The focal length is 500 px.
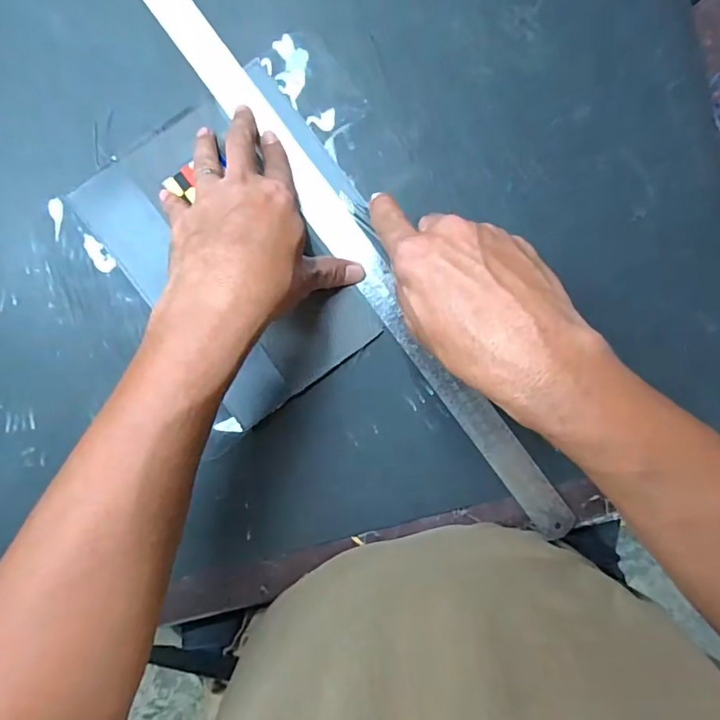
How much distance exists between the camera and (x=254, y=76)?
1.219 feet

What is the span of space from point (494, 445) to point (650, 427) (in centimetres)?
14.9

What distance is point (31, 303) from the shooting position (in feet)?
1.244

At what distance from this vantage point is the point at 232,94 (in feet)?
1.220

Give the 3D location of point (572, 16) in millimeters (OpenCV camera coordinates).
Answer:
(163, -262, 371)

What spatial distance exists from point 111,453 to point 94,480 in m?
0.014

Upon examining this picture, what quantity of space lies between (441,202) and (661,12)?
22.7 centimetres

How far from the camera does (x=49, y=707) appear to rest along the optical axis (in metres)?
0.228

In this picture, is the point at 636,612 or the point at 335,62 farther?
the point at 335,62

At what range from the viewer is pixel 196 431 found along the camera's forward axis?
26.0cm

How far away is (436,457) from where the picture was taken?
385 millimetres

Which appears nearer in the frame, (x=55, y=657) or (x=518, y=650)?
(x=55, y=657)

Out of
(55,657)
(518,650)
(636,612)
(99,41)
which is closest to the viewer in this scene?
(55,657)

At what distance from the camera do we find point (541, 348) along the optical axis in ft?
0.778

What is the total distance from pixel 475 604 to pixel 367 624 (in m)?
0.062

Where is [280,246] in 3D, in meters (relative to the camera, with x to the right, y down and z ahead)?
(-0.045, -0.065, 0.286)

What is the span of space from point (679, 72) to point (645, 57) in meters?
0.031

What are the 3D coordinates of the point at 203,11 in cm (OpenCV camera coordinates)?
(-11.6, -25.9, 36.8)

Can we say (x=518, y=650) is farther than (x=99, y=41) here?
No

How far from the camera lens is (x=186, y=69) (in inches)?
14.64

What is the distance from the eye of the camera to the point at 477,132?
37.1 centimetres

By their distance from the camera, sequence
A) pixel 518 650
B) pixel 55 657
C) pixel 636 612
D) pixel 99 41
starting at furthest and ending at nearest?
pixel 99 41 → pixel 636 612 → pixel 518 650 → pixel 55 657

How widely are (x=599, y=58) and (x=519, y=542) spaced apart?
0.366m
